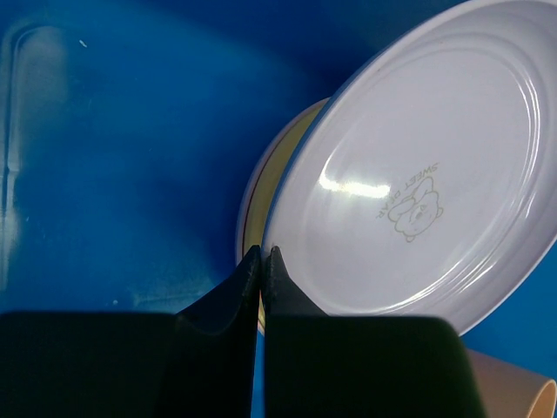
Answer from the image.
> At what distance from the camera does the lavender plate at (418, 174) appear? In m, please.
0.166 meters.
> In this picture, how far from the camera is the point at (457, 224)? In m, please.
0.196 meters.
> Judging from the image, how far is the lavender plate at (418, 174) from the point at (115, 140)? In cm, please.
15.6 centimeters.
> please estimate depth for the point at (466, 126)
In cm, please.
16.0 centimeters.
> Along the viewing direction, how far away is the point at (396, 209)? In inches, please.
6.8 inches.
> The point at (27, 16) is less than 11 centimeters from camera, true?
No.
